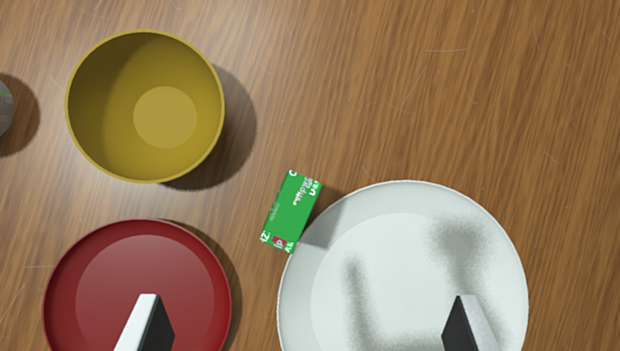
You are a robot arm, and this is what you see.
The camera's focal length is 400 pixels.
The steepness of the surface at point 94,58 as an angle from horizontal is 83°.
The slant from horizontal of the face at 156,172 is 64°.
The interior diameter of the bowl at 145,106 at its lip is 0.11 metres.
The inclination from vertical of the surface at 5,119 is 7°.
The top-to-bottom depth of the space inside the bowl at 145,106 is 0.06 metres.
